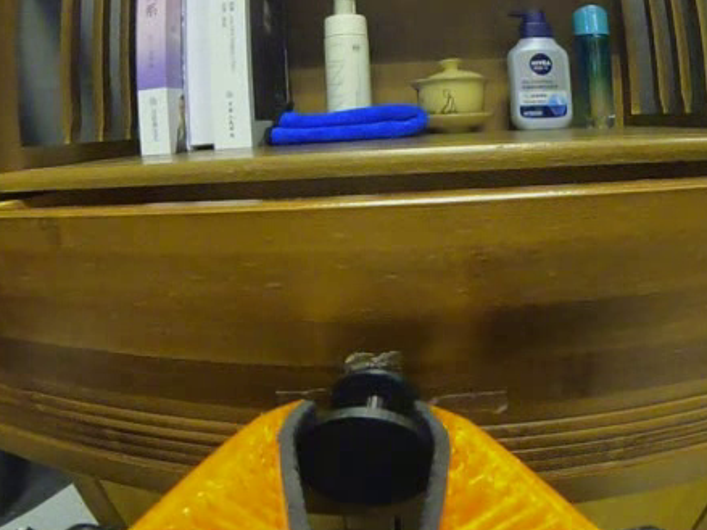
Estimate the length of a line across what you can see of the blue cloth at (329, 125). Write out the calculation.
Real span ≈ 13.6 cm
Endpoints: (270, 130), (426, 119)
Span in the image = √((426 − 270)² + (130 − 119)²) = 156 px
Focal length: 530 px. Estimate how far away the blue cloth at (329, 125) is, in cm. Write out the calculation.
Depth = focal length × real span / span in the image = 530 × 13.6 / 156 = 46.2 cm
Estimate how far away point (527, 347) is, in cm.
15.8
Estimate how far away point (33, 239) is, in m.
0.168
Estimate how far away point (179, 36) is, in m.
0.434
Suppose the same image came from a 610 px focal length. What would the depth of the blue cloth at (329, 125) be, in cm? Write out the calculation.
Depth = focal length × real span / span in the image = 610 × 13.6 / 156 = 53.2 cm
